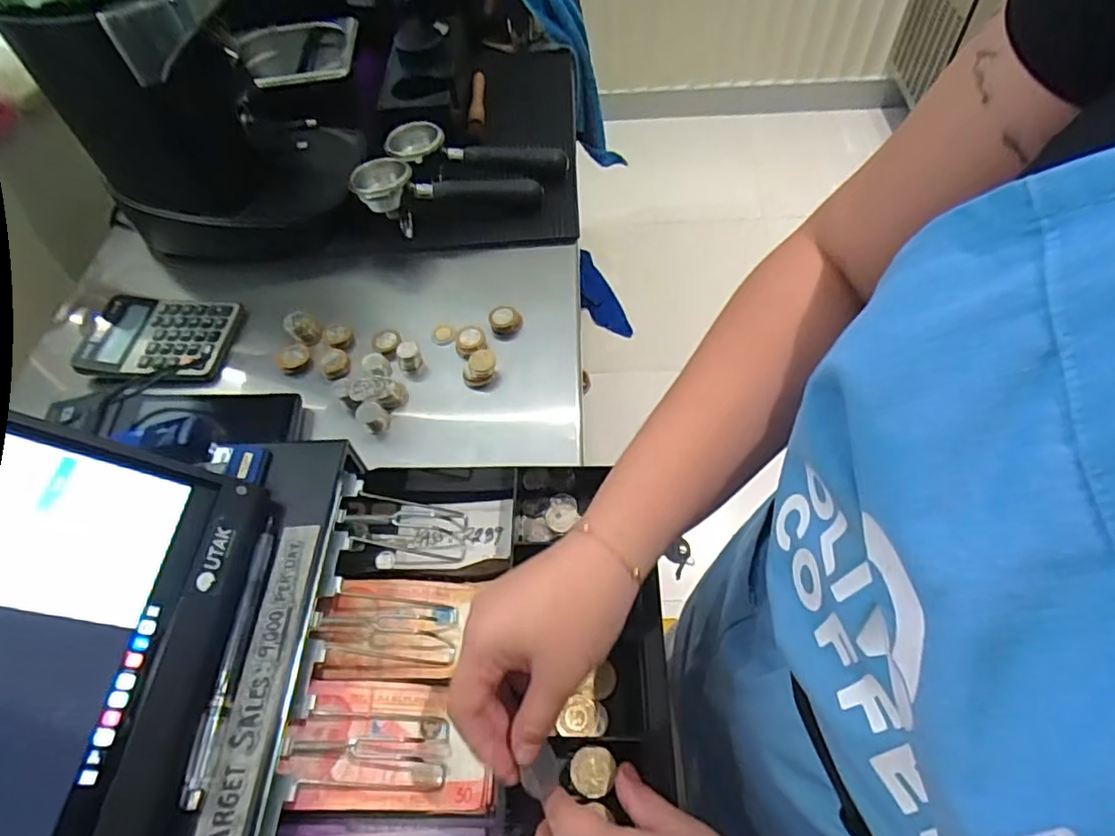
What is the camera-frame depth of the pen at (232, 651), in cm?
36.3
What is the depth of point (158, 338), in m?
0.630
